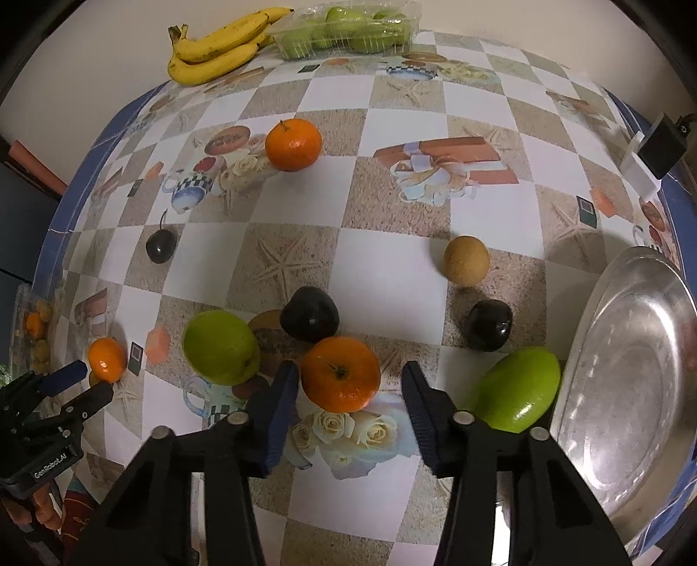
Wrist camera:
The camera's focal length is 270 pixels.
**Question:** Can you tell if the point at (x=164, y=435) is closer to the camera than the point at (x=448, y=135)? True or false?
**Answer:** true

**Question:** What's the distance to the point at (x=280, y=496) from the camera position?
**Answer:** approx. 12.5 cm

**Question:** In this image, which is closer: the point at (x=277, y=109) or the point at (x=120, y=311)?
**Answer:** the point at (x=120, y=311)

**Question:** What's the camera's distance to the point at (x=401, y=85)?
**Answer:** approx. 18.9 cm

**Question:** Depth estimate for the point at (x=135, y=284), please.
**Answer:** approx. 18.2 cm

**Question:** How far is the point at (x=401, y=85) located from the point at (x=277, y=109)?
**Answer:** approx. 12.2 cm

